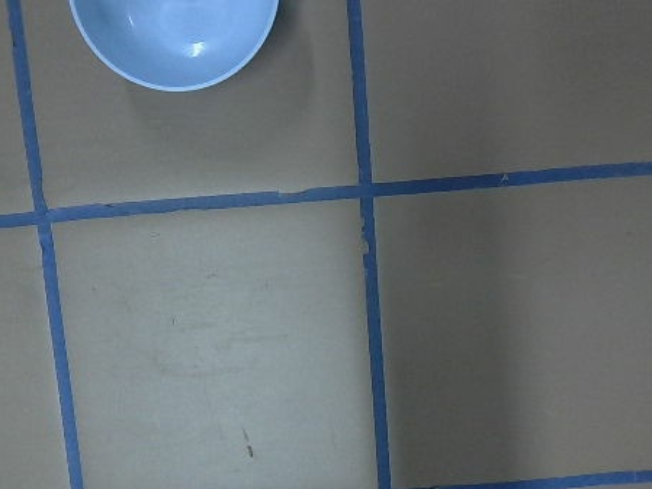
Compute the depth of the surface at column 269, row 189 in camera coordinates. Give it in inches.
Approximately 19.8 inches
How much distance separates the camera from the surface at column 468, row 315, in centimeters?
Approximately 51.0 centimeters
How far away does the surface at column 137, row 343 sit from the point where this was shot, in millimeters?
Approximately 513 millimeters
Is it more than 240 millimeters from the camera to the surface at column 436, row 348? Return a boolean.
True
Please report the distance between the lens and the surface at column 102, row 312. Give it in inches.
Approximately 20.1 inches
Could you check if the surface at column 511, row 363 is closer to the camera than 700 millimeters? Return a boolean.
True
